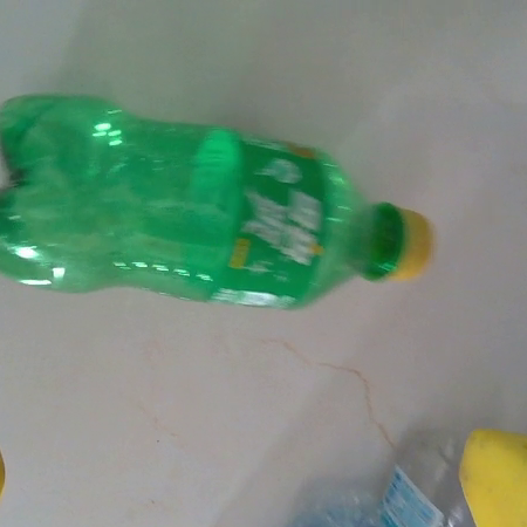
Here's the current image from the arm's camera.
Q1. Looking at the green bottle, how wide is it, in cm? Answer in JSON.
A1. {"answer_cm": 5.4}

